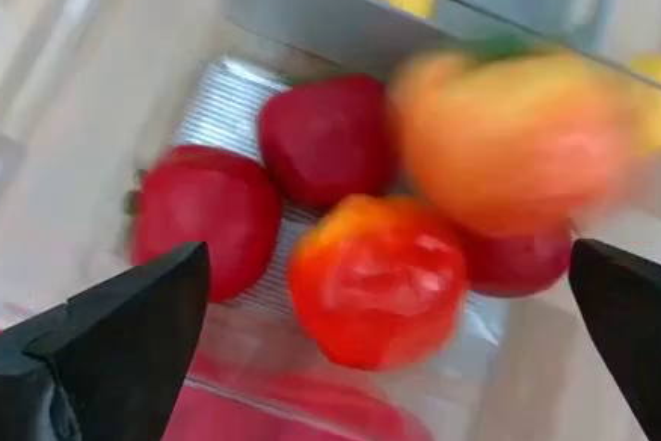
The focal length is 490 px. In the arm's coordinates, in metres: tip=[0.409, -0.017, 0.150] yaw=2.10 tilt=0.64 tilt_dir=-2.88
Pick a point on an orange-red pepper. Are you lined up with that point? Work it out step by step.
Orange-red pepper: pixel (376, 268)
Spot straight below the gripper: (335, 284)
Error right in the picture: about 0.015 m
Error up in the picture: about 0.006 m
Picture right, in the arm's axes = (cos(yaw), sin(yaw)) = (cos(2.10), sin(2.10)) = (-0.505, 0.863)
Picture up, in the arm's axes = (-sin(yaw), cos(yaw)) = (-0.863, -0.505)
Move = error right * picture right + error up * picture up = 0.015 * (-0.505, 0.863) + 0.006 * (-0.863, -0.505) = (-0.013, 0.010) m
New position = tip + move = (0.409, -0.017) + (-0.013, 0.010) = (0.396, -0.007) m
Distance to move = sqrt((-0.013)^2 + 0.010^2) = 0.016 m
Lined up (within 0.02 m)? 0.016 < 0.02, so yes
